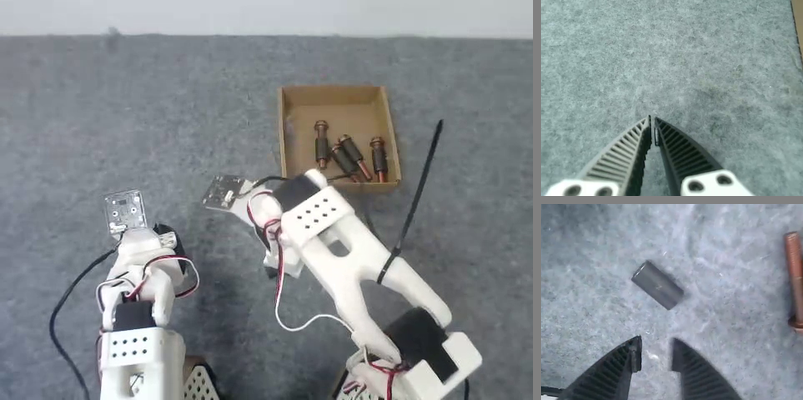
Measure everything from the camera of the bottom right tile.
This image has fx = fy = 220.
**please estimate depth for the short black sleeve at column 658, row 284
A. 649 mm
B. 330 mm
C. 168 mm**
C. 168 mm

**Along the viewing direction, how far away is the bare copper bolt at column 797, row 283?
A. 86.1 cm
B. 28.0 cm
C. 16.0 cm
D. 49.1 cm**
C. 16.0 cm

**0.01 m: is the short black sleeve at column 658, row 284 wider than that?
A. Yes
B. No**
A. Yes

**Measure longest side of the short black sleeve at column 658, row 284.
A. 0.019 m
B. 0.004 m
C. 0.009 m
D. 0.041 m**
D. 0.041 m

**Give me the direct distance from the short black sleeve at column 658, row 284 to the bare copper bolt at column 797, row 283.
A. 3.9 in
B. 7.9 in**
A. 3.9 in

